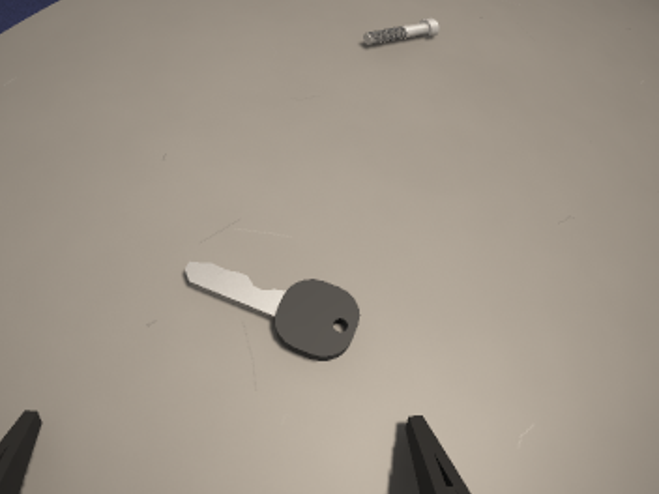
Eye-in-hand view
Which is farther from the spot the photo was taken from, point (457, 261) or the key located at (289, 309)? That's point (457, 261).
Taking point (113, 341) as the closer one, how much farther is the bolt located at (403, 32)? The bolt located at (403, 32) is farther by 9.5 cm.
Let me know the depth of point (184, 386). It's 11.6 cm away.
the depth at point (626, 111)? The depth is 22.2 cm.
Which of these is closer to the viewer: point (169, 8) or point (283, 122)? Point (283, 122), by the look of it.
